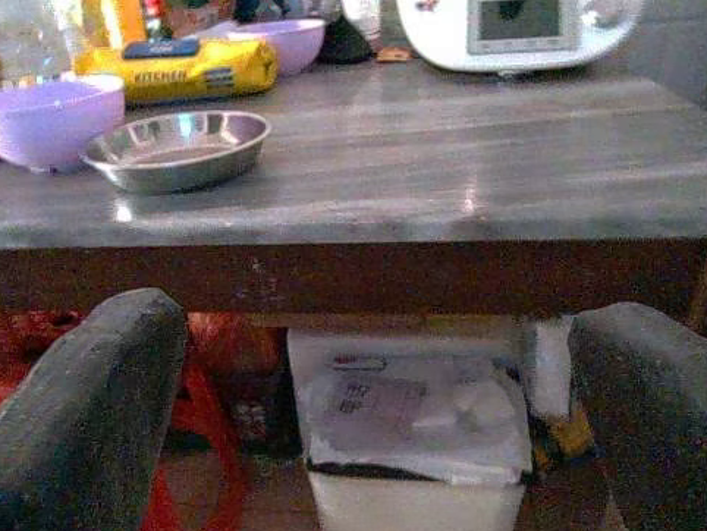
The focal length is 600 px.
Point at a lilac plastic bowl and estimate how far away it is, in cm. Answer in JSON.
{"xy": [41, 118], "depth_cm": 49.2}
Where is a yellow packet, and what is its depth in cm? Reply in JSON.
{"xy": [181, 71], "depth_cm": 70.3}
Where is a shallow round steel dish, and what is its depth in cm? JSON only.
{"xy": [175, 148], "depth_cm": 54.7}
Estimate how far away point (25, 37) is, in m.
0.996
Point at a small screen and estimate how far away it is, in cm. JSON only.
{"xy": [517, 8], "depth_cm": 68.1}
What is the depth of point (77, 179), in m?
0.520
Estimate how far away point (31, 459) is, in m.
0.060
